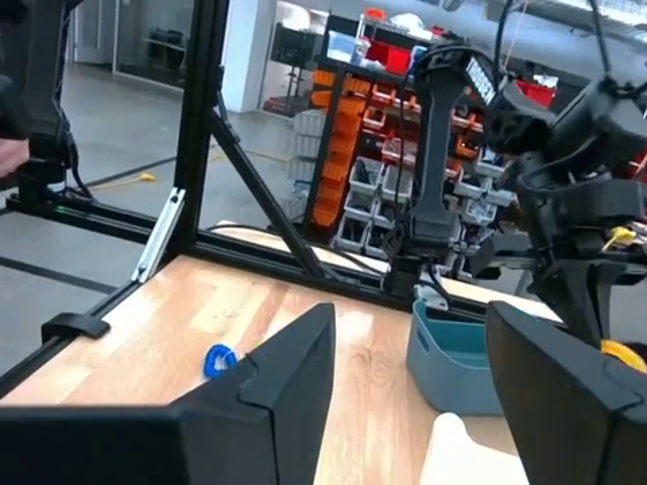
In this wrist-cam shot, is the blue keychain on the left or the right side of the fingers?
left
wrist cam: the blue keychain above or below the jaws' center line, how far
(Unit: cm) Digits only. Count down as positive.
23.0
How far forward until the jaws are level with the blue keychain? (Unit: cm) Digits only.
31.6
